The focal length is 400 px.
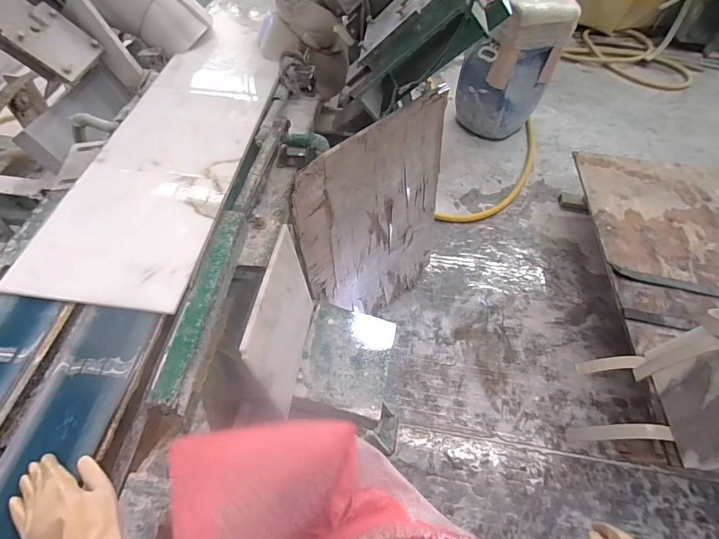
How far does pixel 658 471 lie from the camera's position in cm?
127.6

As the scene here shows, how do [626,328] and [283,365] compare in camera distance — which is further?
[626,328]

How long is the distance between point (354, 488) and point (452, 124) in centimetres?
203.2

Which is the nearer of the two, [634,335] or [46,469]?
[46,469]

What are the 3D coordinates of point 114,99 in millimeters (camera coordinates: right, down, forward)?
(-731, -506, 1159)

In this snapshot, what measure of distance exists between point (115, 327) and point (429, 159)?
92.1 cm

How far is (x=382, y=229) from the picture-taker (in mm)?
1223

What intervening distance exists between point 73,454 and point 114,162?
0.58m

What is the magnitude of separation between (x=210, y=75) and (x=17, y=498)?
953mm

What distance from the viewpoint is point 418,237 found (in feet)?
4.70

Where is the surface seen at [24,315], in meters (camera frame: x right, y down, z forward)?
(-0.538, 0.073, 0.635)

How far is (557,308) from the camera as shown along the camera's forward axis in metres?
1.57

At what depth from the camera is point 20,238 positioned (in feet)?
2.36

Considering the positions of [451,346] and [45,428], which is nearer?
[45,428]

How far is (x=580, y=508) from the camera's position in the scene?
1.20m

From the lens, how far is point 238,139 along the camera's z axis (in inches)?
34.50

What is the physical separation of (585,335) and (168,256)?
1442 mm

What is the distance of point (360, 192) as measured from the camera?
105.5 cm

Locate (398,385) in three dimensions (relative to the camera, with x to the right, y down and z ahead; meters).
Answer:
(0.128, 0.387, 1.372)

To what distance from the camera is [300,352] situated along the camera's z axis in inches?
39.25

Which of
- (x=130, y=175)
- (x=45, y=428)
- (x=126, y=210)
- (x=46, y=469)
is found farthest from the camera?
(x=130, y=175)

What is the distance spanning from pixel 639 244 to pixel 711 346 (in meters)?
0.61

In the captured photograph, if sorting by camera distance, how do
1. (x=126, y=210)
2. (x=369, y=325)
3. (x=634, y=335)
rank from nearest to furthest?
(x=126, y=210)
(x=369, y=325)
(x=634, y=335)
